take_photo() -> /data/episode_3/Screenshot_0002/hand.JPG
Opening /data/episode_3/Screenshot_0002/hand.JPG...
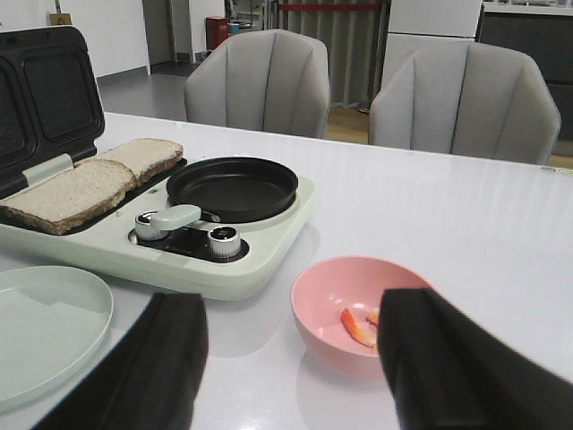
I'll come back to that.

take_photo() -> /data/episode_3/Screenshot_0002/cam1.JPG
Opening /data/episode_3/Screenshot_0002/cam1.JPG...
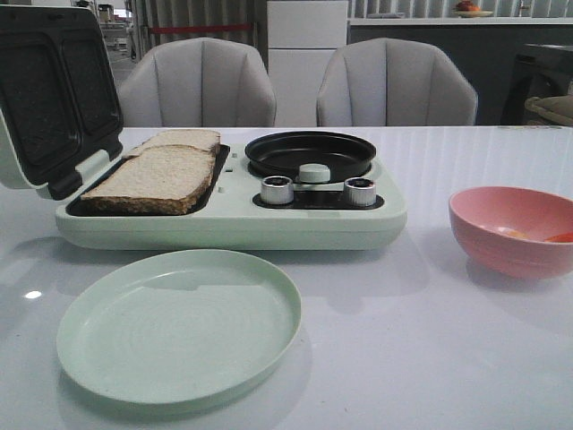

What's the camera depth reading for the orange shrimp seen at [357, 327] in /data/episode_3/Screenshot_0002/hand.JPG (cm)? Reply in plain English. I'd say 40.3 cm.
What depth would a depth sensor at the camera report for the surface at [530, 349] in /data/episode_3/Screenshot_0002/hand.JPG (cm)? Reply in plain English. 41.0 cm.
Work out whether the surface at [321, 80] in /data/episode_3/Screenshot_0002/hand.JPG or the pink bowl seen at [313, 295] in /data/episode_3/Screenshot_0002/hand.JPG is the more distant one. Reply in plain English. The surface at [321, 80] in /data/episode_3/Screenshot_0002/hand.JPG.
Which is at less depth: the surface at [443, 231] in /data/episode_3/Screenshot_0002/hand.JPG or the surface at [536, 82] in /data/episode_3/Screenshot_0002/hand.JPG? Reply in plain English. The surface at [443, 231] in /data/episode_3/Screenshot_0002/hand.JPG, I think.
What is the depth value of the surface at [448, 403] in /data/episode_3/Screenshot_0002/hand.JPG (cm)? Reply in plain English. 6.9 cm.
